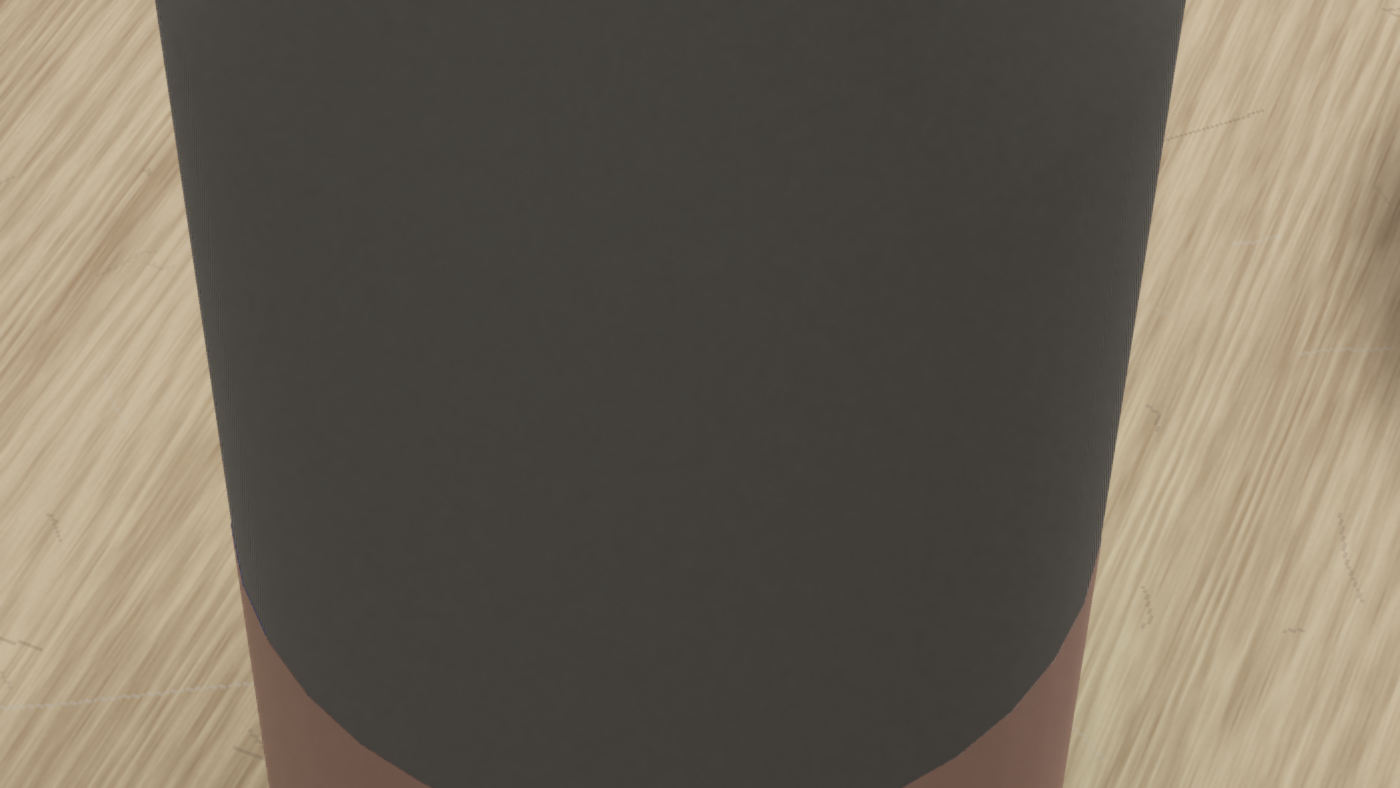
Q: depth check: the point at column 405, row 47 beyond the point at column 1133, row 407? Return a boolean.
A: false
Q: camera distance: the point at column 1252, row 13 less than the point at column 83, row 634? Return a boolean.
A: false
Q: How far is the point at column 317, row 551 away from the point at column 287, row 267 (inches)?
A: 1.5 in
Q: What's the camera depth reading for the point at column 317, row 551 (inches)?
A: 12.2 in
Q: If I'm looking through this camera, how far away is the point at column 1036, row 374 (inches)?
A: 11.5 in
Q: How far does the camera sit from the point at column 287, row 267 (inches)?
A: 11.1 in
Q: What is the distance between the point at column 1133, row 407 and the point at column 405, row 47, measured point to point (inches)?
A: 12.4 in
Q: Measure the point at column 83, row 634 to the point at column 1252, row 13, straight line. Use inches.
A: 9.4 in
